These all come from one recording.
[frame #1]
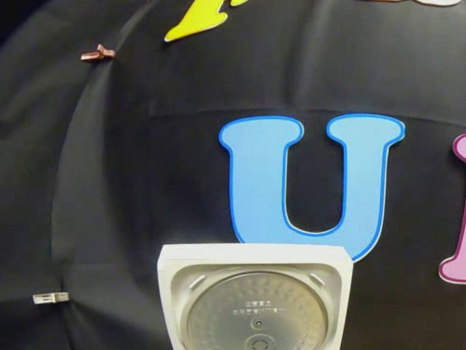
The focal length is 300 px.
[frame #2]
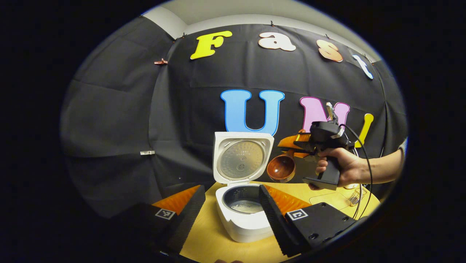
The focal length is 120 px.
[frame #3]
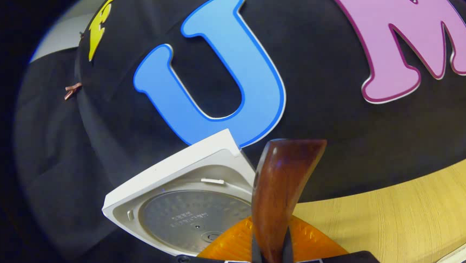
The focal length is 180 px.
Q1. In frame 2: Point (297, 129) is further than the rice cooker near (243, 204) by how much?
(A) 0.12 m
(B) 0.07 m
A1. (A) 0.12 m

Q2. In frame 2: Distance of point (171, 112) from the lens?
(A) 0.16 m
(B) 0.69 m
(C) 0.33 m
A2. (B) 0.69 m

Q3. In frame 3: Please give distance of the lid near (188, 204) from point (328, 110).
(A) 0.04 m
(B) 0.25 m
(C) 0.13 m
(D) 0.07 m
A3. (B) 0.25 m

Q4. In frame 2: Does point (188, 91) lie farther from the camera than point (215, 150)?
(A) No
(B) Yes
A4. (B) Yes

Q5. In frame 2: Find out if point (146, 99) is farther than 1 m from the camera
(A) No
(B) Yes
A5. (A) No

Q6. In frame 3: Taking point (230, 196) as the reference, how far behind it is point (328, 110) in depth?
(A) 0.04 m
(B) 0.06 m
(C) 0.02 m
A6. (B) 0.06 m

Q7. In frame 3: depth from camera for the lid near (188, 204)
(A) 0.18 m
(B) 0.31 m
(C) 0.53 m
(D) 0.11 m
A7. (A) 0.18 m

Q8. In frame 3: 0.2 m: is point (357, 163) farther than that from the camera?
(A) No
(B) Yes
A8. (B) Yes

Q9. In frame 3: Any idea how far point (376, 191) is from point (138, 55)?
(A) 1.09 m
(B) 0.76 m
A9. (B) 0.76 m

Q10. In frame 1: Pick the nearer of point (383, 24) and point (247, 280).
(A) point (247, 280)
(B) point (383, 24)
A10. (A) point (247, 280)

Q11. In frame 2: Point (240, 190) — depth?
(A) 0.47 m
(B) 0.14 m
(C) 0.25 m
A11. (A) 0.47 m

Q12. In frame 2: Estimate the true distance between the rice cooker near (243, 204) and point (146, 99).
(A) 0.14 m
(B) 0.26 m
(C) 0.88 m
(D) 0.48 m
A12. (C) 0.88 m

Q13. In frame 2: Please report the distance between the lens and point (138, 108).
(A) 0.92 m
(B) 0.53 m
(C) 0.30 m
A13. (B) 0.53 m

